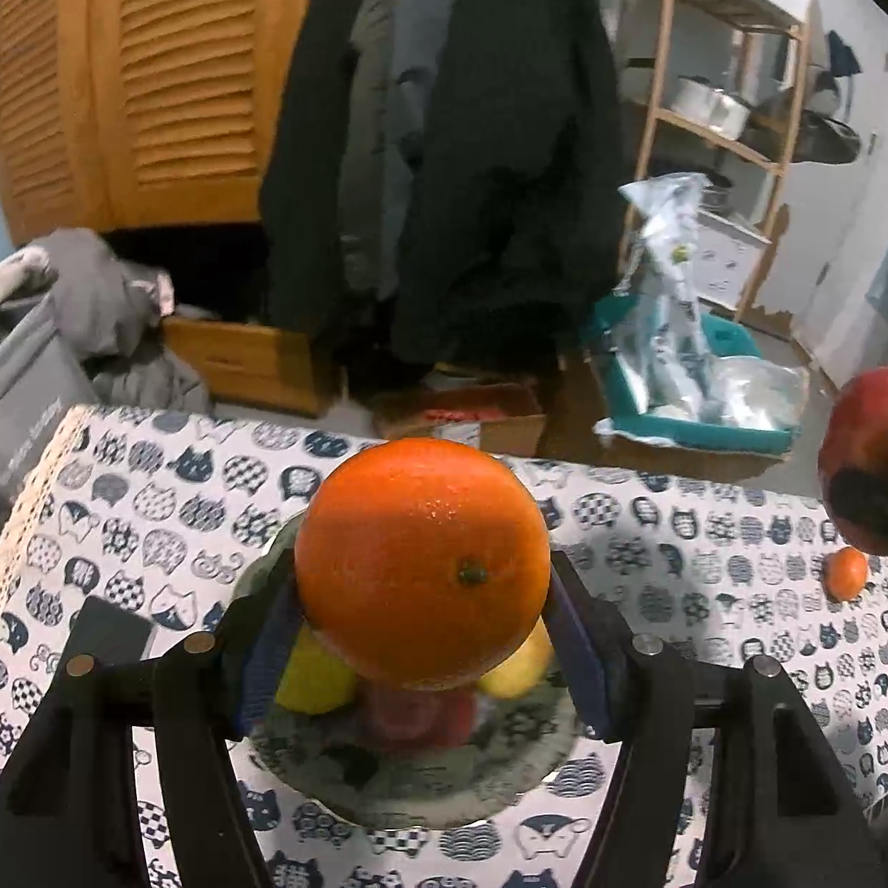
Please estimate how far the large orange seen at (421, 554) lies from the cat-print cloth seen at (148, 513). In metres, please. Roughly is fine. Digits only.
0.34
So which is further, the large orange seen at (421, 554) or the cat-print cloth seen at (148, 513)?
cat-print cloth
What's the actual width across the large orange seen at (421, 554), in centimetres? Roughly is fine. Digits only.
6
